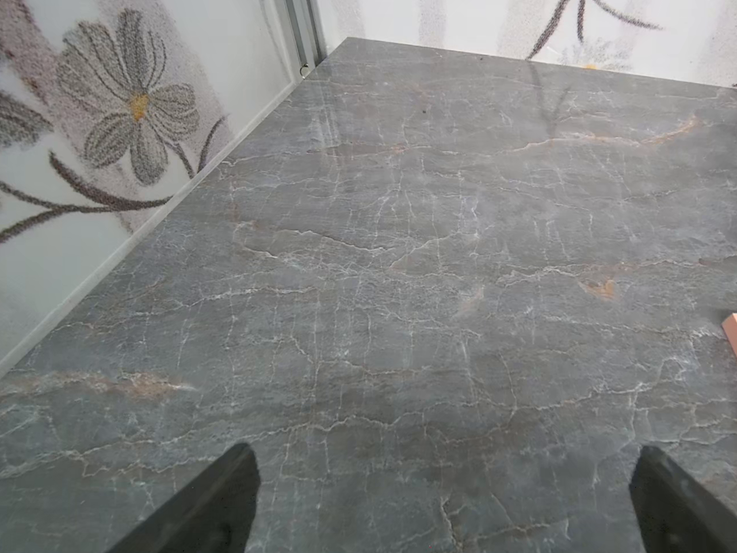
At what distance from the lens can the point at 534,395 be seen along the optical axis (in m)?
0.169

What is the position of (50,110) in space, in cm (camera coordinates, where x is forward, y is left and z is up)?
(26.2, 18.5, 9.4)

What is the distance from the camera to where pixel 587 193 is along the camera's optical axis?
238mm

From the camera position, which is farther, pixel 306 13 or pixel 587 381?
pixel 306 13

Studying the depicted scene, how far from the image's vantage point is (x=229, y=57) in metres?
0.364

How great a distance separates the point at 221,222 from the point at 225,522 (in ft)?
0.662

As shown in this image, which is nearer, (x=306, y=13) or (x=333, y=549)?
(x=333, y=549)

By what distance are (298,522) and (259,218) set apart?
0.168 meters

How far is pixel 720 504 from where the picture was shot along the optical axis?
2.42 inches

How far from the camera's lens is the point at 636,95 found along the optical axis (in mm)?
302

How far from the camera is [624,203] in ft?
0.742

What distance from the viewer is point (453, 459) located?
0.526 ft

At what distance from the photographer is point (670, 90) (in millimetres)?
301

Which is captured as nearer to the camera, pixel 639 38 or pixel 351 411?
pixel 351 411

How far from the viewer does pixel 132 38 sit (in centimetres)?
29.1

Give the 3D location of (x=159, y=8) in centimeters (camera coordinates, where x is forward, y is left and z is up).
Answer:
(30.2, 15.0, 18.5)

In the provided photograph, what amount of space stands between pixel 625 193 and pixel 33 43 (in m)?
0.367

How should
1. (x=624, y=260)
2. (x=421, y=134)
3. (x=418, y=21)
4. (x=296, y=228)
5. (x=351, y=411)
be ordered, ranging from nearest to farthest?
(x=351, y=411) < (x=624, y=260) < (x=296, y=228) < (x=421, y=134) < (x=418, y=21)

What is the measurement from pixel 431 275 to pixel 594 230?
4.22 inches

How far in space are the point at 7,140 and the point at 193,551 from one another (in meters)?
0.259

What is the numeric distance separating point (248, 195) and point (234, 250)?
0.048m

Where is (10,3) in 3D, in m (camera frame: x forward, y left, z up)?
(0.235, 0.187, 0.138)

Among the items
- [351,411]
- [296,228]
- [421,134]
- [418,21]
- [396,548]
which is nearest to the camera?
[396,548]
